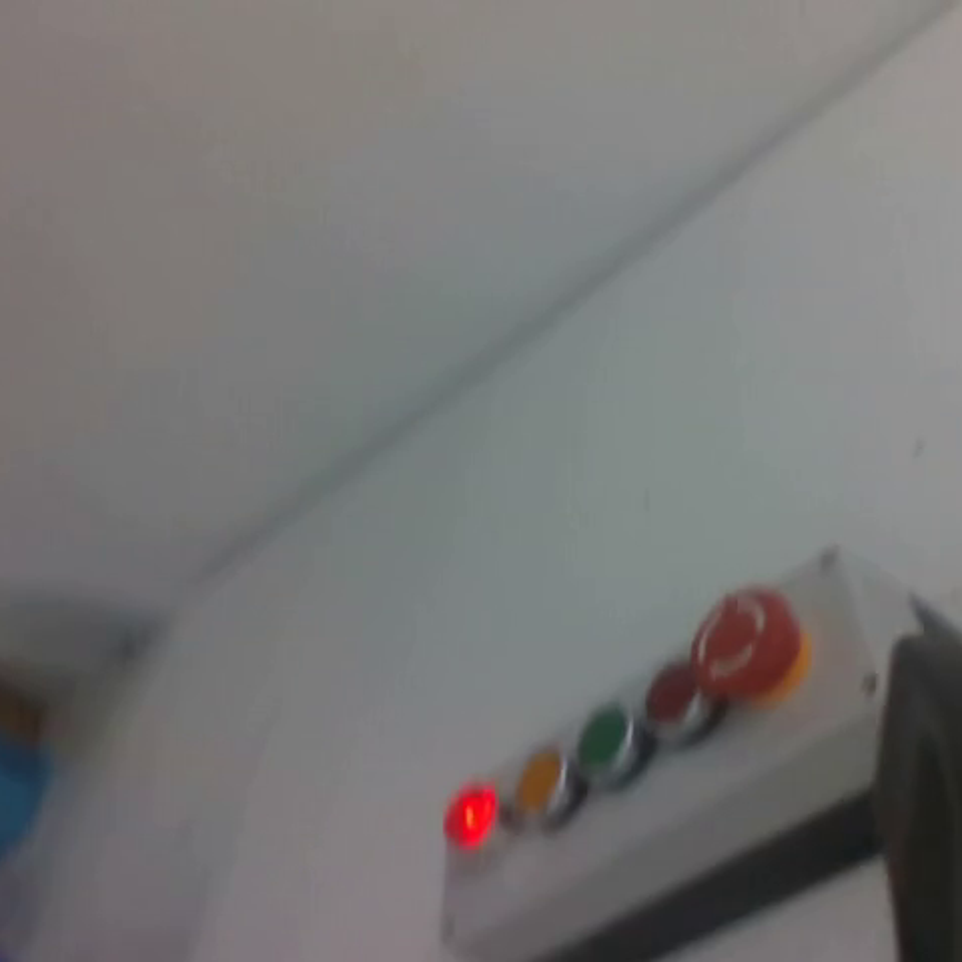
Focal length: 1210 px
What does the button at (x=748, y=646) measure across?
Around 37 millimetres, I'd say.

